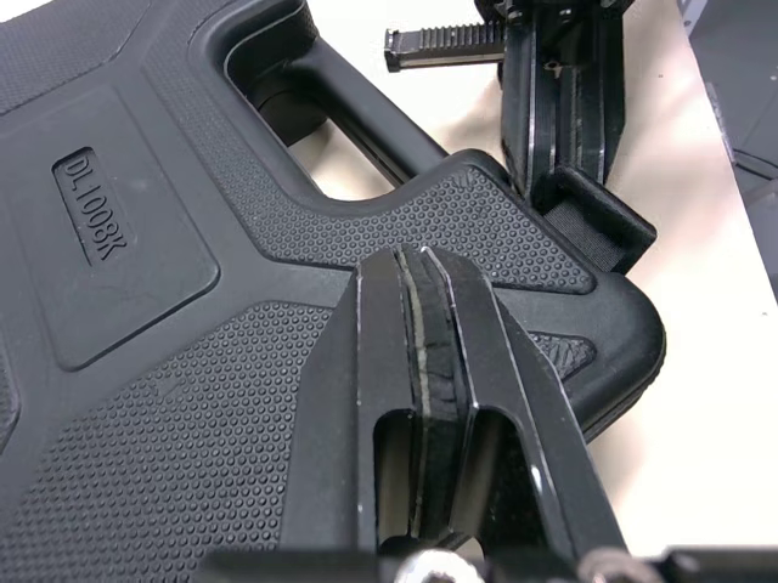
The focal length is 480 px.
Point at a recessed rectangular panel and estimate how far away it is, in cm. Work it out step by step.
Position in the image: (116, 237)
Endpoints: (28, 260), (167, 181)
Apparent size = √((167 − 28)² + (260 − 181)²) = 160 px
Actual size ≈ 4.1 cm
Depth = focal length × actual size / apparent size = 480 × 4.1 / 160 = 12.3 cm
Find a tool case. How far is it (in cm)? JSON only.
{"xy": [182, 329], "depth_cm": 11.0}
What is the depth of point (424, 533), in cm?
6.6
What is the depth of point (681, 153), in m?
0.180
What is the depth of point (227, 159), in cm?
13.3
